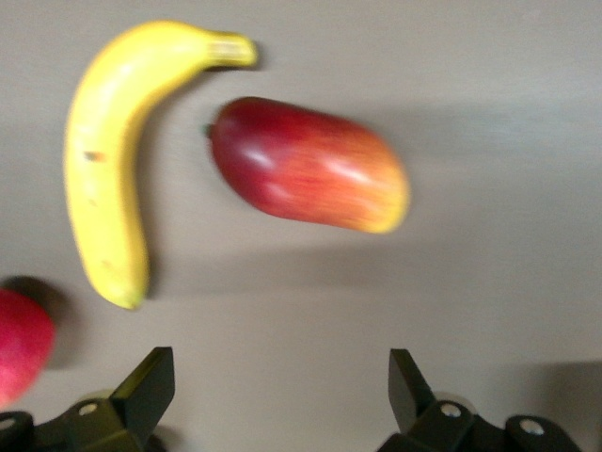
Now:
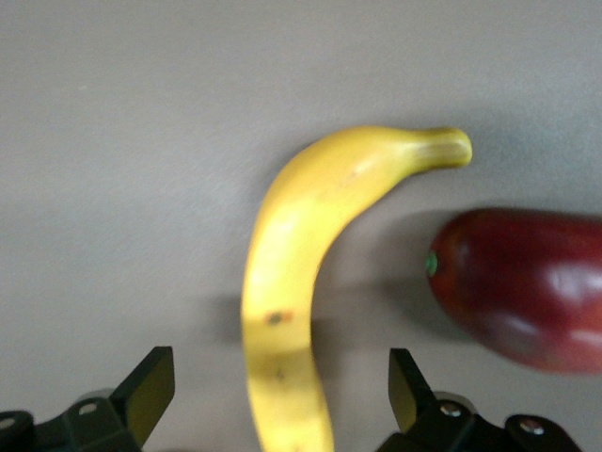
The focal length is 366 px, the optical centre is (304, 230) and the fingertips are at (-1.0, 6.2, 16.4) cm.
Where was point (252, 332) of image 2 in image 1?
[73, 165]
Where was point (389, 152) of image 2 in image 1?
[185, 42]
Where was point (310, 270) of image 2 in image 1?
[121, 126]
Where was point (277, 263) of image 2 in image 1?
[92, 114]
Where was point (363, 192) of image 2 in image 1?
[163, 71]
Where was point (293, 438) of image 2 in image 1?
[104, 255]
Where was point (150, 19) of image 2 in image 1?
out of view
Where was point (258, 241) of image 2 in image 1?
[78, 95]
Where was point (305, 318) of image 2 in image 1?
[113, 162]
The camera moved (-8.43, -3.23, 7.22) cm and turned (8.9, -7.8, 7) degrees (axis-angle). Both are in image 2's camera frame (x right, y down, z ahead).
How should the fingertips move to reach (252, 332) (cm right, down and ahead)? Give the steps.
Match in image 1: (73, 165)
Lens distortion: small
With the camera's turn undone = (73, 165) rotated by (-8.9, 7.8, -7) degrees = (137, 248)
Shift in x = 137 - 252 = -115 px
Pixels from centre = 137 - 304 = -167 px
Depth = (focal length * move right - pixels from centre * move ahead) / shift = (366 * (-8.43) - (-167) * 7.22) / (-115) = (-3085.38 - (-1205.74)) / (-115) = -1879.64 / (-115) = 16.3 cm
Right of the camera = (x - centre x) * depth / focal length = (252 - 304) * 16.3 / 366 = -2.3 cm
Down from the camera = (y - centre y) * depth / focal length = (332 - 230) * 16.3 / 366 = 4.5 cm
From the fingertips = (right, down, depth) - fingertips = (-2.3, 4.5, 16.3) - (-1.0, 6.2, 16.4) = (-1.3, -1.7, -0.1) cm
Would closing now pinch that exact spot? maybe
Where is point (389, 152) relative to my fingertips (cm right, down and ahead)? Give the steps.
Match in image 1: (185, 42)
Lens distortion: small
With the camera's turn undone = (185, 42) rotated by (-8.9, 7.8, -7) degrees = (227, 125)
Shift in x = 227 - 389 = -162 px
Pixels from centre = 227 - 304 = -77 px
Depth = (focal length * move right - pixels from centre * move ahead) / shift = (366 * (-8.43) - (-77) * 7.22) / (-162) = (-3085.38 - (-555.94)) / (-162) = -2529.44 / (-162) = 15.6 cm
Right of the camera = (x - centre x) * depth / focal length = (389 - 304) * 15.6 / 366 = 3.6 cm
Down from the camera = (y - centre y) * depth / focal length = (152 - 230) * 15.6 / 366 = -3.3 cm
From the fingertips = (right, down, depth) - fingertips = (3.6, -3.3, 15.6) - (-1.0, 6.2, 16.4) = (4.6, -9.5, -0.8) cm
Would closing now pinch that exact spot? no
